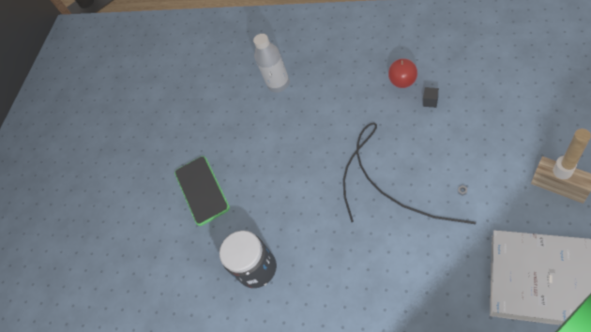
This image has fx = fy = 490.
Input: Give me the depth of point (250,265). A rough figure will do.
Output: 82 cm.
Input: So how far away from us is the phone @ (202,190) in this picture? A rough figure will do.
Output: 103 cm.
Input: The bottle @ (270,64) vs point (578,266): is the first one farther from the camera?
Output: Yes.
